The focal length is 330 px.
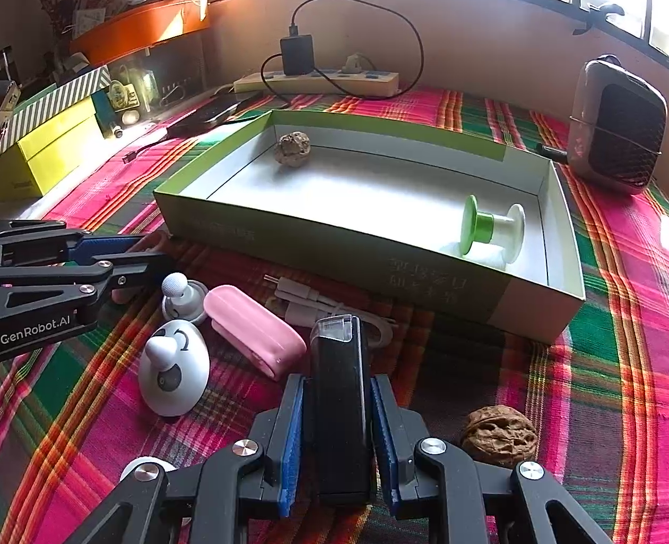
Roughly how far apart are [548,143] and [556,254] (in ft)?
0.867

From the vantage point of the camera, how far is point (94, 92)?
0.348 meters

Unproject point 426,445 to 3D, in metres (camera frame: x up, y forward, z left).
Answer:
(-0.044, 0.072, -0.024)

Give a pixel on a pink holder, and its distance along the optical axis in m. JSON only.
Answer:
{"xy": [252, 331], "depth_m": 0.123}

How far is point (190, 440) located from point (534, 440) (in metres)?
0.132

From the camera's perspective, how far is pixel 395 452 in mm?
70

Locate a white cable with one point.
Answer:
(315,307)

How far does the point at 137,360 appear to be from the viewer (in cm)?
13.8

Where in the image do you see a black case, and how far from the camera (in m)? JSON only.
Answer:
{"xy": [340, 408], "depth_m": 0.096}

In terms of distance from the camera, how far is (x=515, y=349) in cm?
13.3

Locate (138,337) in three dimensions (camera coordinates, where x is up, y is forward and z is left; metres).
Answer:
(-0.032, 0.148, 0.103)

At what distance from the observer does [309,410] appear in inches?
4.07

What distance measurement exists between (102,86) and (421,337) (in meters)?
0.559

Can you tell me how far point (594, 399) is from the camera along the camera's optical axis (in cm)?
11.0

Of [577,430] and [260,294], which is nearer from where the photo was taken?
[577,430]

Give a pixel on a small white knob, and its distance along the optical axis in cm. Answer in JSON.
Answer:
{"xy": [178, 289], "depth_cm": 13.1}

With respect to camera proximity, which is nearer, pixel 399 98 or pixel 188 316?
pixel 188 316

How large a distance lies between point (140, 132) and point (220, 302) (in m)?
0.441

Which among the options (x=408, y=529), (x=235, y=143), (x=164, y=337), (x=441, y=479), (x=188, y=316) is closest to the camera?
(x=441, y=479)

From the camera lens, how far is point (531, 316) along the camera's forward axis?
12.8 cm

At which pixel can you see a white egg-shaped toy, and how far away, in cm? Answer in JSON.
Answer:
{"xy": [175, 368], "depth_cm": 11.3}

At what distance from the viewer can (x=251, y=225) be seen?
0.164 m
